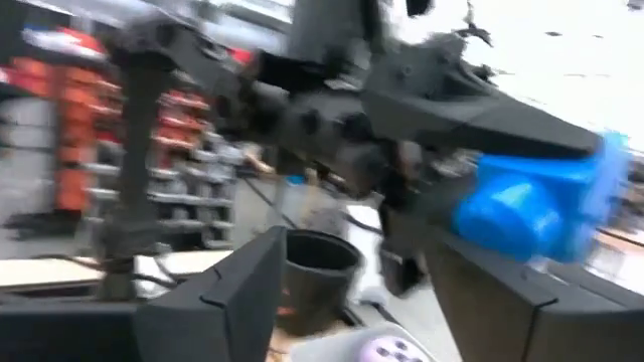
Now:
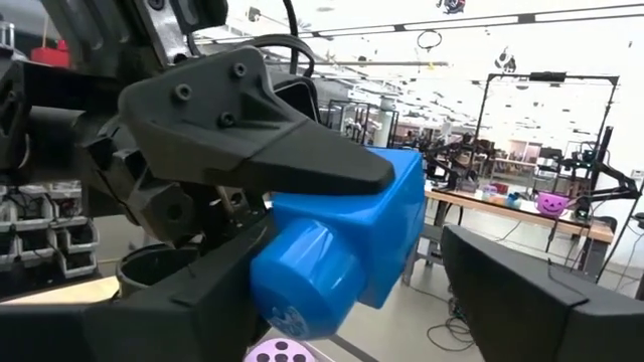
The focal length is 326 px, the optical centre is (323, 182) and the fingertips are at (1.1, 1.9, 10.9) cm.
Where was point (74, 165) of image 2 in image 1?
[275, 132]
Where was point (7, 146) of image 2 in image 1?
[240, 111]
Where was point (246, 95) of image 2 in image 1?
[448, 75]
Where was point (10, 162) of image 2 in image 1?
[238, 123]
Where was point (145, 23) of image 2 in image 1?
[379, 14]
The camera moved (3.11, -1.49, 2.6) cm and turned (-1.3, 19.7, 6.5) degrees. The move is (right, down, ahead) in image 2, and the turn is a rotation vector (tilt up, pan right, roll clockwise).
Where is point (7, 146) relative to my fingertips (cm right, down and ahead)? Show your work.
Match in image 1: (240, 111)
Lens distortion: small
Without the rotation = (240, 111) rotated by (1.3, -19.7, -6.5) degrees = (92, 109)
Parallax in x = 92 - 7 = 85 px
Pixels from centre = 92 - 323 = -231 px
Depth = (focal length × move right - pixels from centre × move ahead) / parallax = (326 × 3.11 - (-231) × 2.6) / 85 = (1013.86 - (-600.6)) / 85 = 1614.46 / 85 = 19.0 cm
Right of the camera ≈ -18.7 cm
Down from the camera ≈ -2.1 cm
From the fingertips = (right, down, depth) - fingertips = (-18.7, -2.1, 19.0) - (1.1, 1.9, 10.9) = (-19.8, -4.0, 8.1) cm
Would the fingertips close on that exact spot? no
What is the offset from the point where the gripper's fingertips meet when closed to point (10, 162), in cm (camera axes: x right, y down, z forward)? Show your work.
Match in image 1: (238, 123)
Lens distortion: small
Without the rotation = (238, 123) rotated by (1.3, -19.7, -6.5) degrees = (92, 123)
Parallax in x = 92 - 10 = 82 px
Pixels from centre = 92 - 323 = -231 px
Depth = (focal length × move right - pixels from centre × move ahead) / parallax = (326 × 3.11 - (-231) × 2.6) / 82 = (1013.86 - (-600.6)) / 82 = 1614.46 / 82 = 19.7 cm
Right of the camera ≈ -19.2 cm
Down from the camera ≈ -1.2 cm
From the fingertips = (right, down, depth) - fingertips = (-19.2, -1.2, 19.7) - (1.1, 1.9, 10.9) = (-20.3, -3.1, 8.8) cm
Would the fingertips close on that exact spot? no
